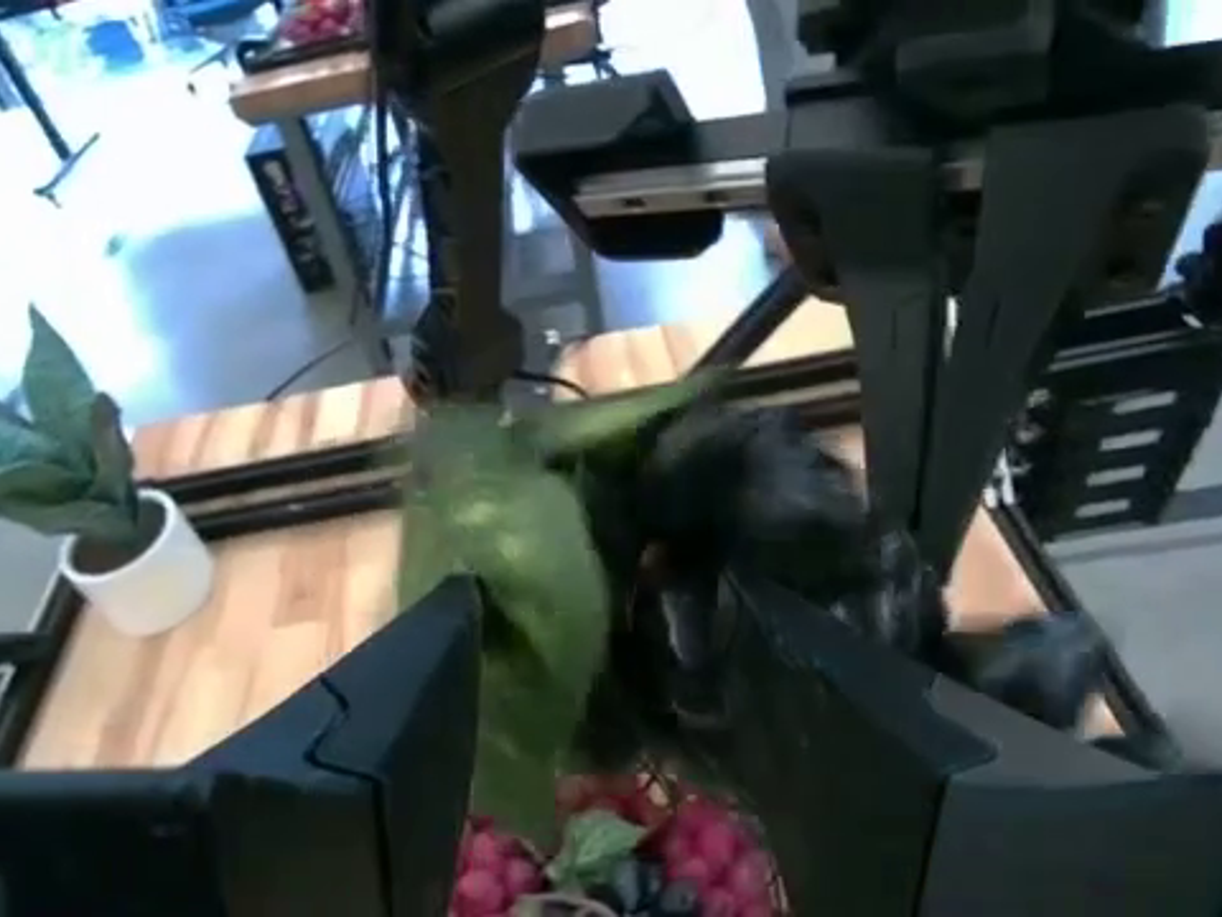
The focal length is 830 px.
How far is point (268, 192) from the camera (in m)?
2.582
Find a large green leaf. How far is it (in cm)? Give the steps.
Pixel: (59, 390)
Endpoints: (24, 379), (87, 379)
Size in the image = 87 - 24 = 63 px
Real size ≈ 4.6 cm
Distance = focal length · real size / size in the image = 830 · 4.6 / 63 = 60.6 cm
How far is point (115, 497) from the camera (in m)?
0.599
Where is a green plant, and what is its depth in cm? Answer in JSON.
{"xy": [52, 482], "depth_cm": 55.3}
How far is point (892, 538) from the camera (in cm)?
12.6
